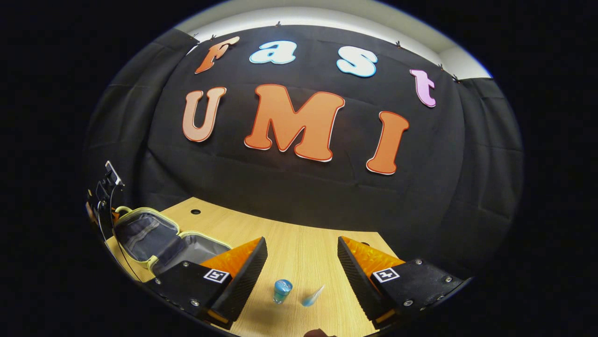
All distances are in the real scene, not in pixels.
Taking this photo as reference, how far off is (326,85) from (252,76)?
0.33 m

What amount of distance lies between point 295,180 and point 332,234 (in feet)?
1.17

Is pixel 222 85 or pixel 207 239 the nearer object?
pixel 207 239

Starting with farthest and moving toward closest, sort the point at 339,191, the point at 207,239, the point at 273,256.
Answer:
the point at 339,191, the point at 273,256, the point at 207,239

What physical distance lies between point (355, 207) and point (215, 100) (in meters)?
0.85

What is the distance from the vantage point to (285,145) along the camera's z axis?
1.879 feet

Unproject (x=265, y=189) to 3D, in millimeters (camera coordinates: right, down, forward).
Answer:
(-163, 85, 644)

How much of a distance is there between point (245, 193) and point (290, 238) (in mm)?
311

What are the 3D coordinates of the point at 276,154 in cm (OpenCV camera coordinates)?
(-10.1, -8.4, 58.9)

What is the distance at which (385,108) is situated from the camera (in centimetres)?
49.9

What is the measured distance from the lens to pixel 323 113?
527 millimetres

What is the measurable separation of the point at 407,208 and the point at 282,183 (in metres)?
0.65

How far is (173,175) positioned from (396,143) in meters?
1.20

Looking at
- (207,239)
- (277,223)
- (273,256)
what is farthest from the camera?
(277,223)

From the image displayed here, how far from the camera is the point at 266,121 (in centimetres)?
55.1

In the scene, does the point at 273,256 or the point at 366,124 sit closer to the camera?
the point at 273,256

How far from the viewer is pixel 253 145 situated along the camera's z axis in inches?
22.95

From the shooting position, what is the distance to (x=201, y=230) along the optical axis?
1.577 feet

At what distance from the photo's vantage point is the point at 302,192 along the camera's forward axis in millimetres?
634

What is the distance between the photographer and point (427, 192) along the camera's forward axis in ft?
1.89

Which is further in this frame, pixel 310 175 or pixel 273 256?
pixel 310 175

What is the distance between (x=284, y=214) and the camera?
0.68 m

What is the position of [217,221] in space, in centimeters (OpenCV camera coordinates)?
(-39.0, 25.2, 58.0)
